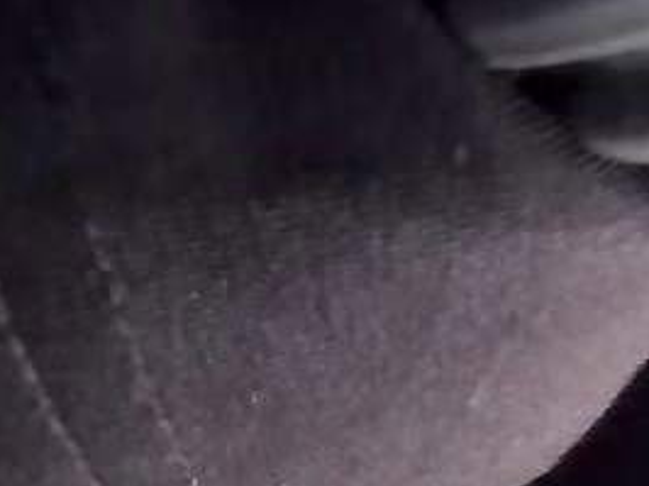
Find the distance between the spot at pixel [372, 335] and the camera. 6.0 centimetres
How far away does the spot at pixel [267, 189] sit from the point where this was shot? 5.7 centimetres
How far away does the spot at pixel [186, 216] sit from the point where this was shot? 5.6 centimetres
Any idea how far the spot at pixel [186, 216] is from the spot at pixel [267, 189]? 0.6 centimetres
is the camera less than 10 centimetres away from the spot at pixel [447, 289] yes
